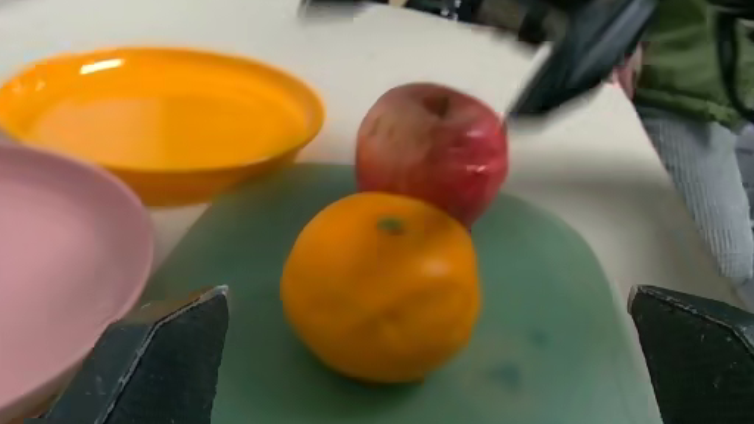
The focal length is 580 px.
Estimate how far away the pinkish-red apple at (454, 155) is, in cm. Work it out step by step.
True span ≈ 7.4 cm
Edge pixels: (361, 124), (505, 173)
Apparent span = sqrt((505 - 361)^2 + (173 - 124)^2) = 152 px
Distance from the camera = focal length * true span / apparent span = 580 * 7.4 / 152 = 28.2 cm
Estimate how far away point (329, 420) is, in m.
0.203
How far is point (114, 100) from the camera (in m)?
0.395
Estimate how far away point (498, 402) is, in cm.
22.1
